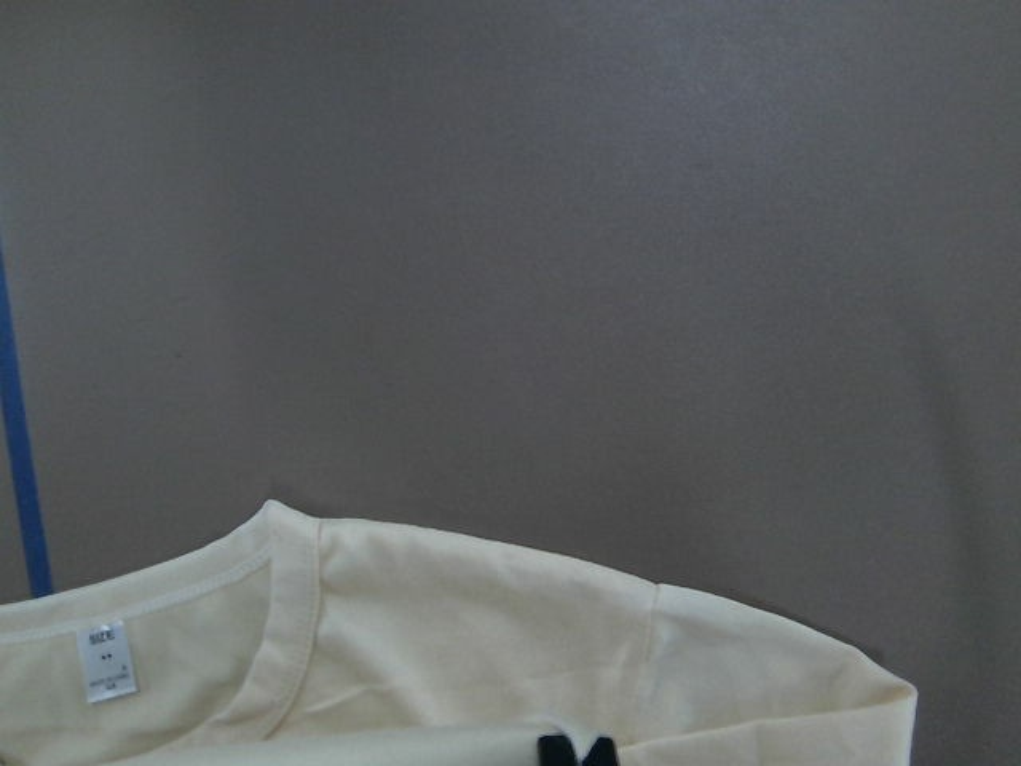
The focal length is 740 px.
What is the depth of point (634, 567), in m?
0.239
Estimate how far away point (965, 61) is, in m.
0.227
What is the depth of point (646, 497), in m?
0.239
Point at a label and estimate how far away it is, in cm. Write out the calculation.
Location: (107, 658)
Edge pixels: (98, 628), (113, 698)
Apparent size = √((113 - 98)² + (698 - 628)²) = 72 px
Real size ≈ 2.6 cm
Distance = focal length · real size / apparent size = 740 · 2.6 / 72 = 26.7 cm
